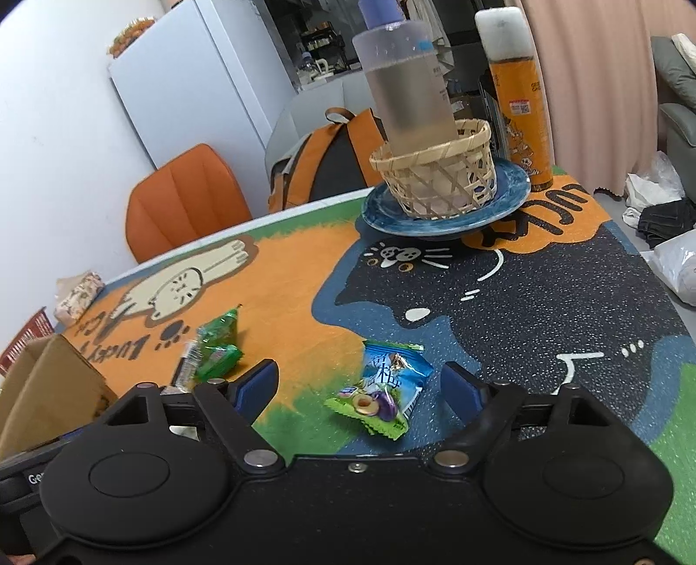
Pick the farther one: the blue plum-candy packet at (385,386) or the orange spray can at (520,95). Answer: orange spray can
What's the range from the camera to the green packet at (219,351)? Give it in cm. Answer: 22.6
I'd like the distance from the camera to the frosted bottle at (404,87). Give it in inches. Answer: 8.1
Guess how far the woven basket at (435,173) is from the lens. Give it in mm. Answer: 233
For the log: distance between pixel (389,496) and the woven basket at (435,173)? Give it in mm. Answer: 229
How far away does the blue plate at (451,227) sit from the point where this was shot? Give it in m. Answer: 0.232
